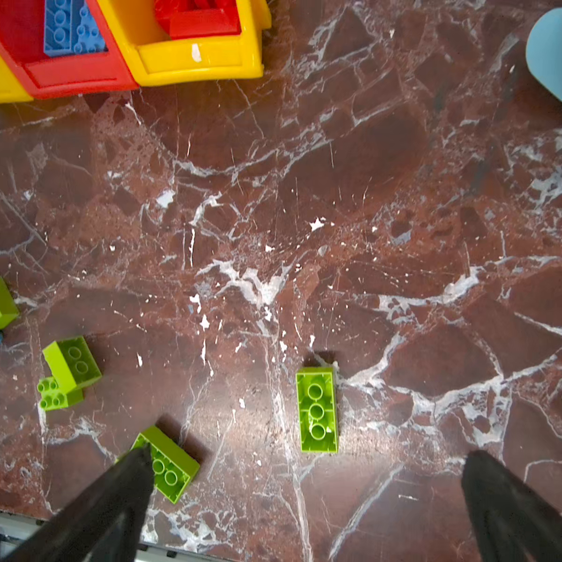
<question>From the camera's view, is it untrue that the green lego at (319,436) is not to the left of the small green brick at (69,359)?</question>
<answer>No.</answer>
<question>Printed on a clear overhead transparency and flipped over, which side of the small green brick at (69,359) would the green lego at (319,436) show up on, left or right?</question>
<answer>Left.</answer>
